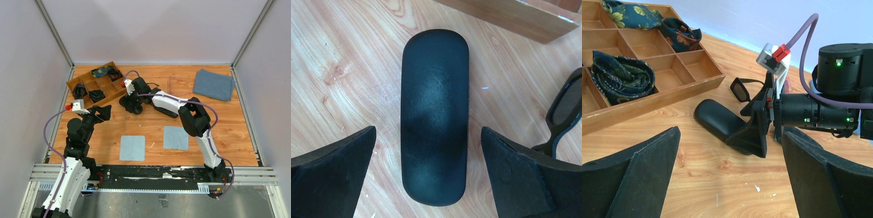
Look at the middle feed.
the case at pixel (434, 81) camera depth:
0.148 m
closest between point (497, 143) and point (443, 113):
Point (497, 143)
point (329, 17) or point (533, 159) nearer camera:
Point (533, 159)
